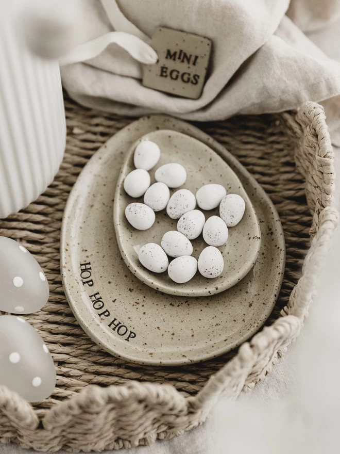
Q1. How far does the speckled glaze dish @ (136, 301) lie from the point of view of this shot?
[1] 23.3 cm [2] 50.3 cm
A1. [2] 50.3 cm

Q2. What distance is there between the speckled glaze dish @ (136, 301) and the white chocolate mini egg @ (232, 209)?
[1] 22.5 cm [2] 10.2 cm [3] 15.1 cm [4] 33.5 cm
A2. [2] 10.2 cm

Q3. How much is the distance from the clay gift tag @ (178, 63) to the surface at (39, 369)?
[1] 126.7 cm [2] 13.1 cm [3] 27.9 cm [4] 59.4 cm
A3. [3] 27.9 cm

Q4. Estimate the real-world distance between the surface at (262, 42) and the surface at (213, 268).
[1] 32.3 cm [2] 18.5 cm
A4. [2] 18.5 cm

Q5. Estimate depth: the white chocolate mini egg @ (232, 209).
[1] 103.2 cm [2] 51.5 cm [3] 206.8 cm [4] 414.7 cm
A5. [2] 51.5 cm

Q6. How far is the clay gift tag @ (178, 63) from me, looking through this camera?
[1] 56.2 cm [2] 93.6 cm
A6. [1] 56.2 cm

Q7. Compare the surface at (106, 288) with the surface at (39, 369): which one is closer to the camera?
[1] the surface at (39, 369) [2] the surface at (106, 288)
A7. [1] the surface at (39, 369)

